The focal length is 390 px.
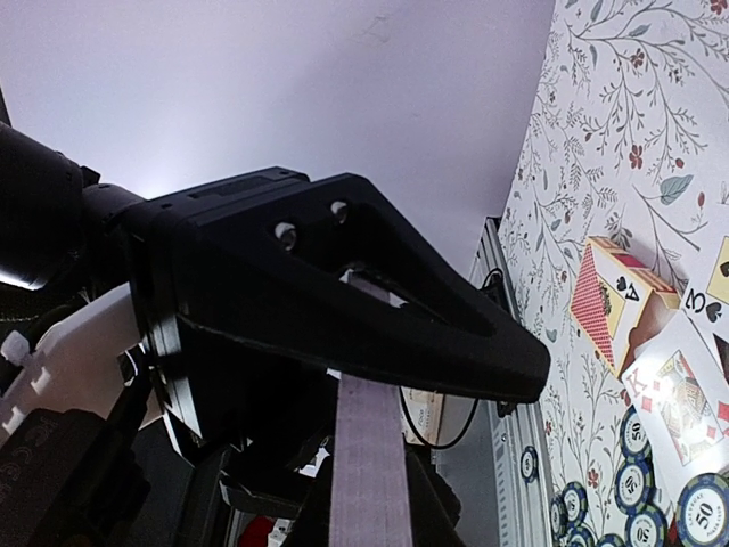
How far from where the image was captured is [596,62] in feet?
0.87

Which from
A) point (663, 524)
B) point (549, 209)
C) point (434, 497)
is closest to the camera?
point (434, 497)

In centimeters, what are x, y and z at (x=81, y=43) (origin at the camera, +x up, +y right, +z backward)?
(36.6, -45.9, -43.3)

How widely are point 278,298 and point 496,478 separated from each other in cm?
47.0

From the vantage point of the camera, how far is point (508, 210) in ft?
1.68

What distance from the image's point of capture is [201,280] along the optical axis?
0.242ft

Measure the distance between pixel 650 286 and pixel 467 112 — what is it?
0.40 m

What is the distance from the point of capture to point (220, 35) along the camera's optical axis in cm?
44.5

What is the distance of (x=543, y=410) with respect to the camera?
341mm

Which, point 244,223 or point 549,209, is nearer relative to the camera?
point 244,223

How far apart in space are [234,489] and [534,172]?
0.44 m

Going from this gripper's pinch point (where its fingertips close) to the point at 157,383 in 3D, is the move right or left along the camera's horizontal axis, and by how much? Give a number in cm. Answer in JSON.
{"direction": "left", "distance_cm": 6.6}

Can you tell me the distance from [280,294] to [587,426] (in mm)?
291

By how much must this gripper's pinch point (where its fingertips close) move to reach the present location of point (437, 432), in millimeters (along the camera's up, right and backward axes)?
(-306, 157, -713)

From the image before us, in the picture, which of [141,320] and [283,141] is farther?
[283,141]

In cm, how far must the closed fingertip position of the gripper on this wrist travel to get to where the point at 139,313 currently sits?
7.6

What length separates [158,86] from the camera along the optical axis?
1.624ft

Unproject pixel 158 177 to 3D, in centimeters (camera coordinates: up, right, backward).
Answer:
(16.7, -37.0, -61.1)

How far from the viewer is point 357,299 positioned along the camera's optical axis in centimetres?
7.7

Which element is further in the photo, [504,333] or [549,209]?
[549,209]

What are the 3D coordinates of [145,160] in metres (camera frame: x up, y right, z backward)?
(0.195, -0.389, -0.589)

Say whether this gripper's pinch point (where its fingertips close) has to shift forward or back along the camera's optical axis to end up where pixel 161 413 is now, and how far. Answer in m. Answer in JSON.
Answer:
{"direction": "forward", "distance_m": 0.020}

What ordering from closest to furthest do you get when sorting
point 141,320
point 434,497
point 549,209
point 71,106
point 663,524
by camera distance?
point 434,497
point 141,320
point 663,524
point 549,209
point 71,106

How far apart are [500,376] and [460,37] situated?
490 millimetres

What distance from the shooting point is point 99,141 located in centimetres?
56.2

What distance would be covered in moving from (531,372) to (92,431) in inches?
3.74

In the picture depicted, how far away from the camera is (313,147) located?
22.17 inches
